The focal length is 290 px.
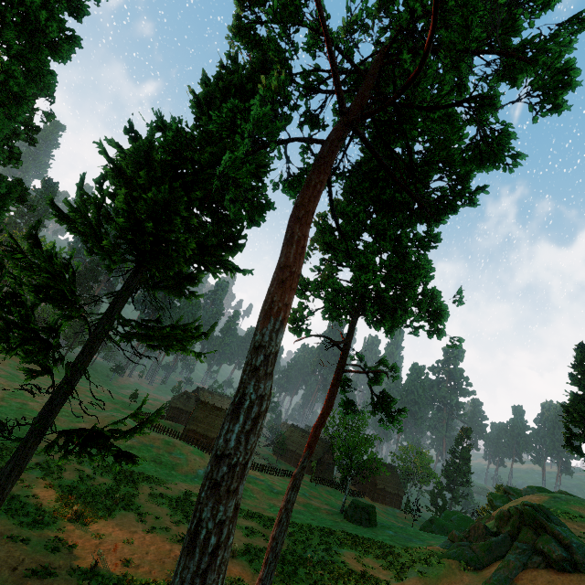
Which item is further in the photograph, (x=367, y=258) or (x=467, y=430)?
(x=467, y=430)

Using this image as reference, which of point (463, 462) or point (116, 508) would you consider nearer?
point (116, 508)

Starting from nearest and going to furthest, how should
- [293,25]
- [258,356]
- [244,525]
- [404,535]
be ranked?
[258,356], [293,25], [244,525], [404,535]

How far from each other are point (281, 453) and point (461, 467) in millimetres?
47688

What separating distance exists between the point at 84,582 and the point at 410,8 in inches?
1151

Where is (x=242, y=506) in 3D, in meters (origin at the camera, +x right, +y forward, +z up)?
(-5.48, 32.16, -23.56)

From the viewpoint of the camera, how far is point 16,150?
1136 inches

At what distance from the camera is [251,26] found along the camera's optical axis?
14227 millimetres

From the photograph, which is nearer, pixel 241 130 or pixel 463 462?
pixel 241 130

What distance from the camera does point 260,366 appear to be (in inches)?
284

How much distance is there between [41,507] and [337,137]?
28245 mm

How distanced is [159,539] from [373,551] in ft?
60.7

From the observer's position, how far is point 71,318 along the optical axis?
44.9 feet

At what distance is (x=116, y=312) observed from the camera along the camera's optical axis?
14391mm

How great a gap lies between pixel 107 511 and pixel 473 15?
109 ft

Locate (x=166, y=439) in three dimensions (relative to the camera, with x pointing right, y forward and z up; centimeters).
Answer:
(-1809, 4209, -2111)

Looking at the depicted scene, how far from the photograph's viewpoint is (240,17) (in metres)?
14.7

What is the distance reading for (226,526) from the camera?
19.4 feet

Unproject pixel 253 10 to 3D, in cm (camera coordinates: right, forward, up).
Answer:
(-200, 1506, 1452)

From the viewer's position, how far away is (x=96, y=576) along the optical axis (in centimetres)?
1448

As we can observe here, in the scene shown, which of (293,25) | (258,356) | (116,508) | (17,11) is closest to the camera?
(258,356)

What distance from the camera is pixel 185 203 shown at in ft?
44.9

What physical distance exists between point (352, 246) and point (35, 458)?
3276 centimetres
